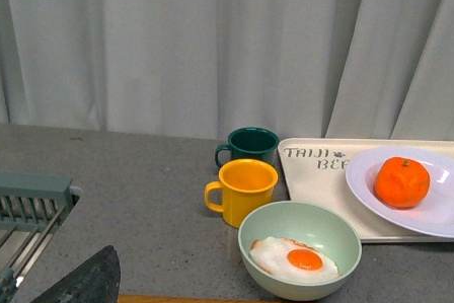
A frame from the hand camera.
Question: At the same distance, could all of the orange at (x=402, y=181) be captured in a frame sized to just contain the green bowl at (x=310, y=224)?
Answer: yes

Question: If you were aiming the camera, would you swing it right or left to put the orange at (x=402, y=181) dead centre?
Answer: right

